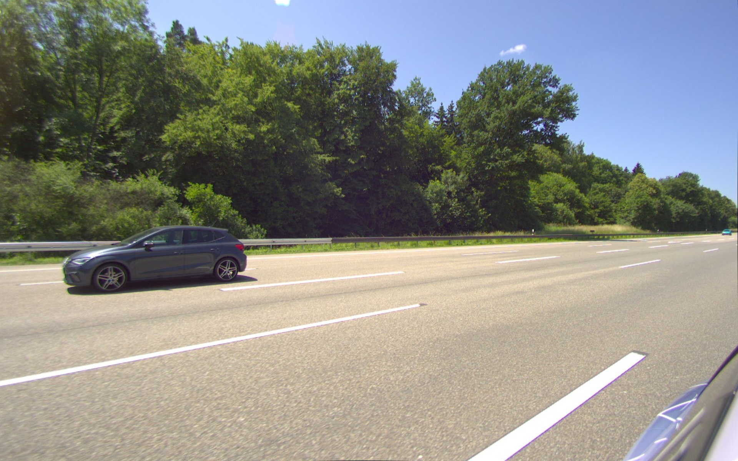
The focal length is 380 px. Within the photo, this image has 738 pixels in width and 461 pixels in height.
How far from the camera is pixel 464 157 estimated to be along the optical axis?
53.5 metres

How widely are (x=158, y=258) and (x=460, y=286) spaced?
7261 millimetres

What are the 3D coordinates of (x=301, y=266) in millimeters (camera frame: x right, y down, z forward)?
(-2245, 1407, 13729)

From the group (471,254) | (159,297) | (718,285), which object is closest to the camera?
(159,297)

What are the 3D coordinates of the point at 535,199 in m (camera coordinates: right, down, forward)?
(30.36, -4.60, 67.58)

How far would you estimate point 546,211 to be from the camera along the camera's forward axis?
74.6m

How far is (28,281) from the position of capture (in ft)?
32.0

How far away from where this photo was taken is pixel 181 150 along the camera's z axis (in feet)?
95.2

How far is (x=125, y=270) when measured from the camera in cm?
854

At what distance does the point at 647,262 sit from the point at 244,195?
1024 inches

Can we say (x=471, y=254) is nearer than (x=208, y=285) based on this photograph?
No

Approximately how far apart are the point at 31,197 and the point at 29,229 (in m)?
1.69

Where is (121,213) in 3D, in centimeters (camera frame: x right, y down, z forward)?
(-1321, -69, 2079)

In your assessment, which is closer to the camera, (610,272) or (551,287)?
(551,287)

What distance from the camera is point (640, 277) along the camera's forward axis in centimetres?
1153

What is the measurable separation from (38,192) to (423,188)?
41.4 metres

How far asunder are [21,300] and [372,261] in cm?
1121

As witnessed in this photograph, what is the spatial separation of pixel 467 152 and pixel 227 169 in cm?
3491

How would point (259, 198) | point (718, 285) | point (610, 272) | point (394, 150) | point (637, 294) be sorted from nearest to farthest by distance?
point (637, 294) → point (718, 285) → point (610, 272) → point (259, 198) → point (394, 150)

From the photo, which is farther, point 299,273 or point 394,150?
point 394,150

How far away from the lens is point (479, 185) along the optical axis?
177 ft

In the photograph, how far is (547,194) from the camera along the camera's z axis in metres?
73.8

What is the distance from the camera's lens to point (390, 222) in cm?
4149
